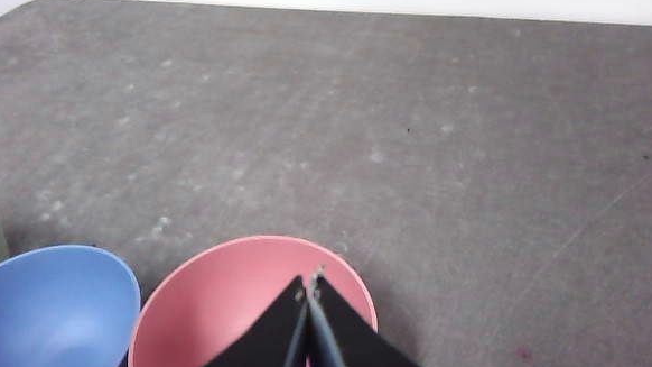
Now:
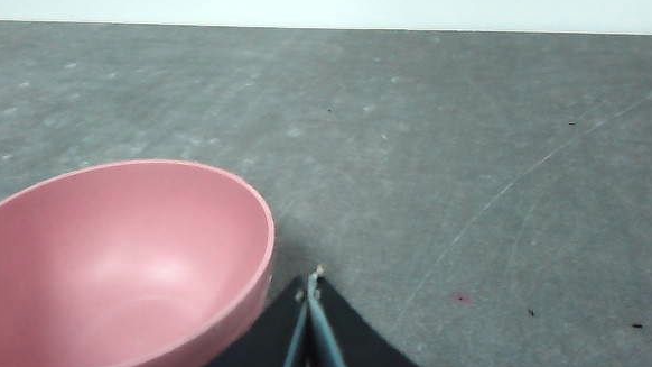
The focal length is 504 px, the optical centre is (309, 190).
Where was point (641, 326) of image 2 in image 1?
out of view
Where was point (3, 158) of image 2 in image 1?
[130, 179]
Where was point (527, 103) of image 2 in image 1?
[603, 128]
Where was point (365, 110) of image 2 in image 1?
[444, 131]
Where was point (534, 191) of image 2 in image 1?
[600, 241]
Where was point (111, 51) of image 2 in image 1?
[200, 43]
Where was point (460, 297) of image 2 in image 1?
[525, 355]
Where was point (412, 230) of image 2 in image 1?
[485, 280]
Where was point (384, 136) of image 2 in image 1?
[462, 165]
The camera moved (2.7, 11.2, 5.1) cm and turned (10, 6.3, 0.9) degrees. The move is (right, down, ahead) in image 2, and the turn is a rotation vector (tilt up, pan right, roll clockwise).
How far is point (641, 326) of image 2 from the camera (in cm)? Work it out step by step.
Same point in image 1: out of view, so can't triangulate
Estimated depth ≈ 26.9 cm
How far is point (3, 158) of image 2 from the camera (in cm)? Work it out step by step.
Same point in image 1: (130, 179)
Lens distortion: small
With the camera's turn undone = (130, 179) rotated by (-10, -6.3, -0.9) degrees = (63, 273)
Disparity in y = 273 - 158 = 115 px
Pixels from centre = 273 - 190 = 83 px
Depth = (focal length * move down - pixels from centre * move ahead) / disparity = (504 * 11.2 - 83 * 5.1) / 115 = (5644.8 - 423.3) / 115 = 5221.5 / 115 = 45.4 cm
